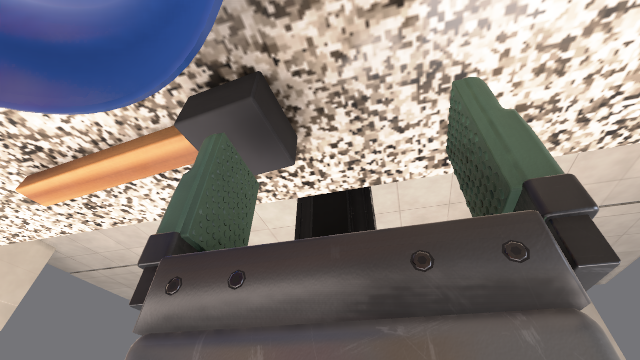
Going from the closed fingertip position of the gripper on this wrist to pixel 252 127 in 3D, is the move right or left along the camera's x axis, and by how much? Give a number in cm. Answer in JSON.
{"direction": "left", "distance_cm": 4.5}

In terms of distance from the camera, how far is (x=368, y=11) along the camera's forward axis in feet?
0.44

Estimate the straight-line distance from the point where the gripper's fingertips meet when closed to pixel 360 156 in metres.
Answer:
0.08

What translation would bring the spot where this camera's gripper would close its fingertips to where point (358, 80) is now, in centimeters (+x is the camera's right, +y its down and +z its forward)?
(1.4, -3.9, 3.2)

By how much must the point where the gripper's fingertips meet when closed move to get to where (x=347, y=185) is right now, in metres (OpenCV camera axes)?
(0.014, 0.022, 0.103)

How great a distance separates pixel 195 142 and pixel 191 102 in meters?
0.02

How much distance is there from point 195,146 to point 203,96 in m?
0.03

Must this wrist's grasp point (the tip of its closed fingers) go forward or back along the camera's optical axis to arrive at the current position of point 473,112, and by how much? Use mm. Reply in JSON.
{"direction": "back", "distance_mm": 37}

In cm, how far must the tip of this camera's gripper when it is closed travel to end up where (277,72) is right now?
6.1

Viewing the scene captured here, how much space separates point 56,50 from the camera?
12.1 centimetres

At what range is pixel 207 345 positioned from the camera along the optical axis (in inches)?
2.36

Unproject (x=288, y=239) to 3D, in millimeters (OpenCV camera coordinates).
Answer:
(-234, 442, 2116)

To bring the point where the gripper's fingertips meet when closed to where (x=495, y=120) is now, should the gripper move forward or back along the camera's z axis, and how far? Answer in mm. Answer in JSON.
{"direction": "back", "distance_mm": 43}

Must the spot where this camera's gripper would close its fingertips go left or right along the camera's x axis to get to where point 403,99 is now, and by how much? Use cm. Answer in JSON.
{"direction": "right", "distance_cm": 4.2}

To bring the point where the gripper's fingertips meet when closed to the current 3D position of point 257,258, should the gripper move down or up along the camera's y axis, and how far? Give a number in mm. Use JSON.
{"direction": "down", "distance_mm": 37}

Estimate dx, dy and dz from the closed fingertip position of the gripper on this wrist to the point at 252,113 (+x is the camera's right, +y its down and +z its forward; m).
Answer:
(-0.043, -0.017, 0.017)

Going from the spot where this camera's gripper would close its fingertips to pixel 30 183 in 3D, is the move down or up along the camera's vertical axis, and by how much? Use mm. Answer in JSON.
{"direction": "down", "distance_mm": 20}

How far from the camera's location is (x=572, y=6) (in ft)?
0.44

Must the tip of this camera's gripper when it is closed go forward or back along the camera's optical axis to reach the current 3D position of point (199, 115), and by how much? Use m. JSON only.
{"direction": "forward", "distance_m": 0.019}

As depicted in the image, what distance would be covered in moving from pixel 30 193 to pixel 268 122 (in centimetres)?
21.1
